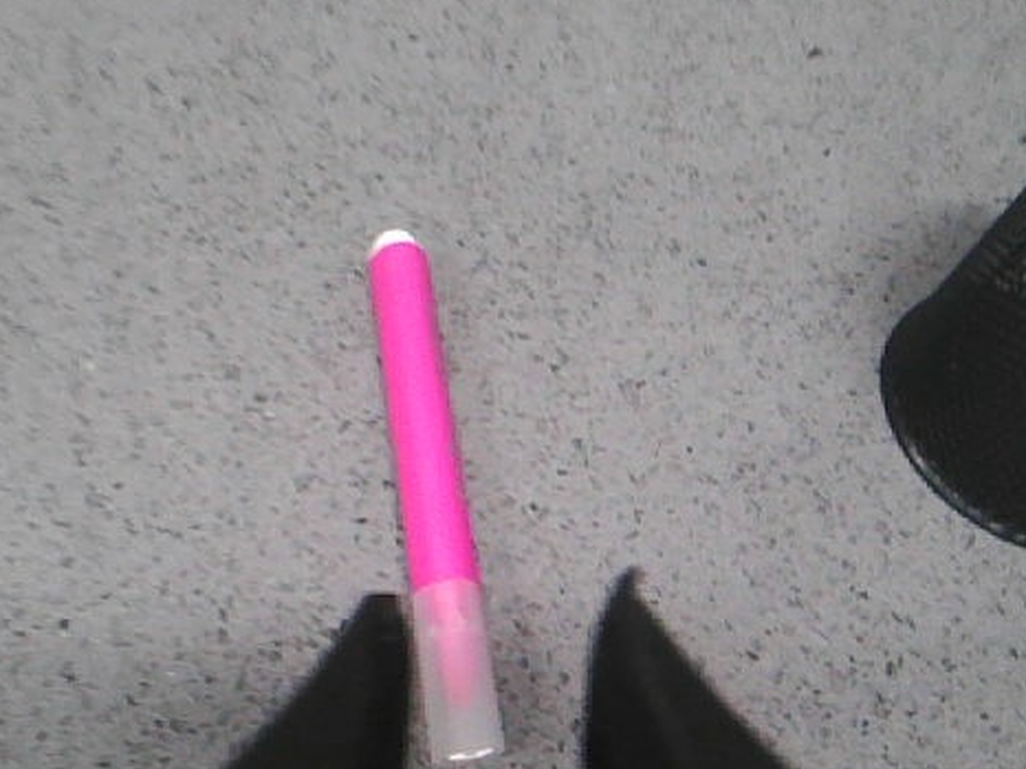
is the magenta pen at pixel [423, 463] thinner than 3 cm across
yes

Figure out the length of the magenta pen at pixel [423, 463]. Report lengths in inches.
5.2 in.

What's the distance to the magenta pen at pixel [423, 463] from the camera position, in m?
Maybe 0.251 m.

